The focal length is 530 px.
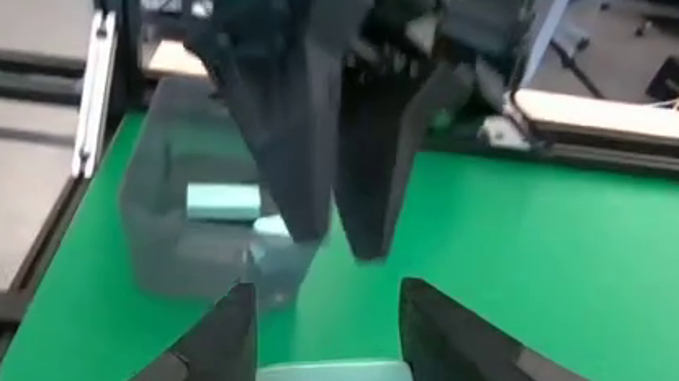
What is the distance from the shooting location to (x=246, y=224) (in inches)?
17.47

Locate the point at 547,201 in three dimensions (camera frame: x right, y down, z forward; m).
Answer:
(0.206, 0.012, 0.563)

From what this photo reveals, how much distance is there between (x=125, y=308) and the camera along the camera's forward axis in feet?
1.145

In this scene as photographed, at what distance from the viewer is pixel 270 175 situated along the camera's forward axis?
0.161 metres

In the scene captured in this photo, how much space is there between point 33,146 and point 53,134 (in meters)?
0.095

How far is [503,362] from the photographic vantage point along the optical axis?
2.85 inches

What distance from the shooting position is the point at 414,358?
0.091 m

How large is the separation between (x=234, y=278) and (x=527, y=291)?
0.244 m

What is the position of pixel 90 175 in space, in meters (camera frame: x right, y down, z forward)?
(-0.223, -0.014, 0.451)

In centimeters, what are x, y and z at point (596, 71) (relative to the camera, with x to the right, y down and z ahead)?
(135.2, -63.2, 305.0)

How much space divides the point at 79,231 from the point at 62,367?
0.403 feet

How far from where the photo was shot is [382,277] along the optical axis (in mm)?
430

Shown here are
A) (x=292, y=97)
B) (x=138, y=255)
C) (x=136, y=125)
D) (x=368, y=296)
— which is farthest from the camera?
(x=136, y=125)

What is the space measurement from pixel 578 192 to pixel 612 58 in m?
3.039

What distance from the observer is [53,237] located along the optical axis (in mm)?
386

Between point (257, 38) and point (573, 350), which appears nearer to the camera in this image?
point (257, 38)

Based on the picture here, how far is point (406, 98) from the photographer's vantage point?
0.648ft

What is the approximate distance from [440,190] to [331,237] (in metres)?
0.144

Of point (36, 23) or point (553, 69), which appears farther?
point (553, 69)

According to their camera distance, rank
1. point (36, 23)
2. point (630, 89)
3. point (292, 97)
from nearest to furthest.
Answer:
1. point (292, 97)
2. point (36, 23)
3. point (630, 89)

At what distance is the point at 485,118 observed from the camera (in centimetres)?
60.0

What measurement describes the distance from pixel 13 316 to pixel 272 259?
176mm

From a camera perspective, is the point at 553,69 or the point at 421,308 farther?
the point at 553,69
